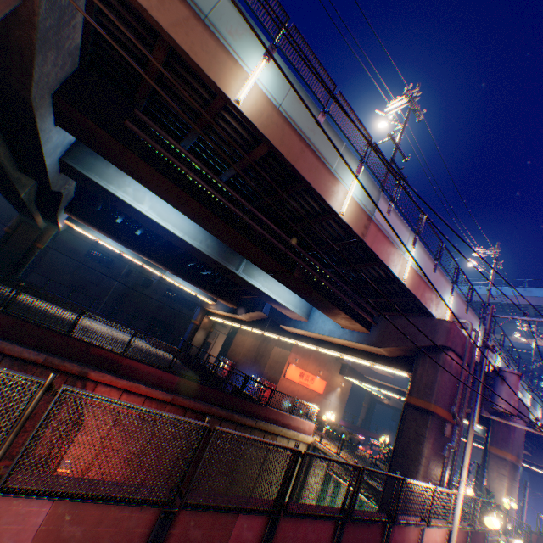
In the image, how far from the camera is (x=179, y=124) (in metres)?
9.27

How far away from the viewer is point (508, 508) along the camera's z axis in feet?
63.8

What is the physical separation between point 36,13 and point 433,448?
19449 mm

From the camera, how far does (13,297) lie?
11.2 m

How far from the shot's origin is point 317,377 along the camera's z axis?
106 feet

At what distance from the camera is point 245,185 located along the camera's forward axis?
1109 cm

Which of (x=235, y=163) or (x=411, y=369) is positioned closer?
(x=235, y=163)

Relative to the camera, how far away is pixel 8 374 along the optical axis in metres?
3.02

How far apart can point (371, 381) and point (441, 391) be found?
1933 cm

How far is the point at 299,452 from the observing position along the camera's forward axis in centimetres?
553

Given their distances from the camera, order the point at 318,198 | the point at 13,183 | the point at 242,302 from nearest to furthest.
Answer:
1. the point at 318,198
2. the point at 13,183
3. the point at 242,302

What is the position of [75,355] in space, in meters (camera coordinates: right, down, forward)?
(-8.80, 3.76, 12.21)

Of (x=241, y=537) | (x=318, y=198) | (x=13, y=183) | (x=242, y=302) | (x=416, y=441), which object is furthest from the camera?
(x=242, y=302)

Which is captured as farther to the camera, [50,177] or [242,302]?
[242,302]

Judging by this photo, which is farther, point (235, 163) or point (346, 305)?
point (346, 305)

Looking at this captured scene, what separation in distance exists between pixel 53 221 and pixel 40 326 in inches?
661

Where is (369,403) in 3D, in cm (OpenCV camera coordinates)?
(2215, 2982, 6138)

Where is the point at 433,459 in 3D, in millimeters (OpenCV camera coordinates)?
(7525, 8750, 12641)

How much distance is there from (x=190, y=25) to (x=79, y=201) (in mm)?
20141

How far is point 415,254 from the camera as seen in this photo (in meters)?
13.3

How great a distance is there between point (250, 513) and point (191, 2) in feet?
37.5

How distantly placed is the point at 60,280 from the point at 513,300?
62.7m

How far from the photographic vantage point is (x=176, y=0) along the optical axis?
258 inches
